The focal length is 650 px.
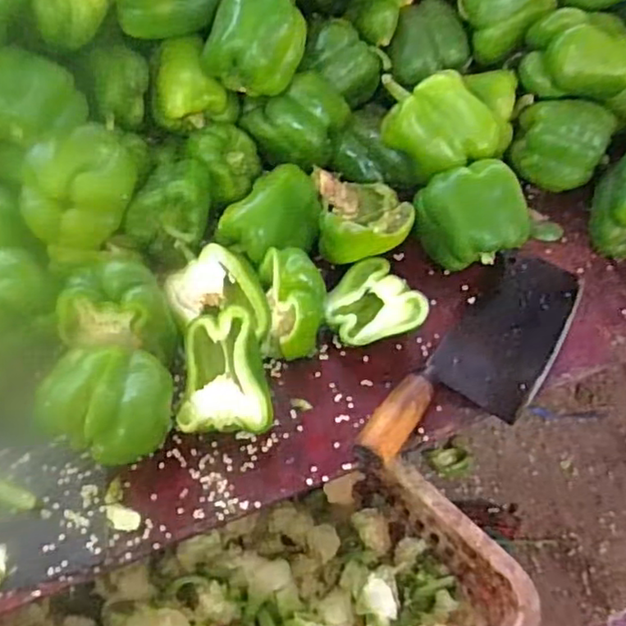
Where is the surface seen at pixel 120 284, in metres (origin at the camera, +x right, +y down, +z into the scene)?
(-0.158, -0.023, 0.524)

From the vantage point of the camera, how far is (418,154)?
0.619 m

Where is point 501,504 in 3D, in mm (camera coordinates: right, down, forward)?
(236, 242, 832)

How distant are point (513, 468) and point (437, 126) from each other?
47.8 cm

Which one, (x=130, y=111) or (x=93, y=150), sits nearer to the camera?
(x=93, y=150)

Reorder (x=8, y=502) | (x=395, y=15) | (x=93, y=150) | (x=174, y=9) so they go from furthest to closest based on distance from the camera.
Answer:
1. (x=395, y=15)
2. (x=174, y=9)
3. (x=93, y=150)
4. (x=8, y=502)

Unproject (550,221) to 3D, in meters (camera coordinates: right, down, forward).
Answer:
(0.243, -0.092, 0.698)

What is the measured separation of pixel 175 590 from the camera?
545mm

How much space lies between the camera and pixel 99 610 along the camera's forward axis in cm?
56.6

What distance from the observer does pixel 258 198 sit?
1.949ft

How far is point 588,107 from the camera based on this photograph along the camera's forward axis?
0.674 m

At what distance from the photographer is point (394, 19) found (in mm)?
688

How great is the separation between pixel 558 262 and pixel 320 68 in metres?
0.304

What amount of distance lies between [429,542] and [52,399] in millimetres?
351

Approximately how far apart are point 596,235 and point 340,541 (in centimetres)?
38.0

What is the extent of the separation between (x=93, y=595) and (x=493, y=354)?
42.2 cm

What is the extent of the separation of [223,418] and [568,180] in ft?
1.391

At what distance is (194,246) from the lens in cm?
59.4

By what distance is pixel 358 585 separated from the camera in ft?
1.861

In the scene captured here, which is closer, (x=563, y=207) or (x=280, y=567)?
(x=280, y=567)

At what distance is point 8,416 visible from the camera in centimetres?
55.0

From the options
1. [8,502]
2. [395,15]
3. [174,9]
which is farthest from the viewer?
[395,15]
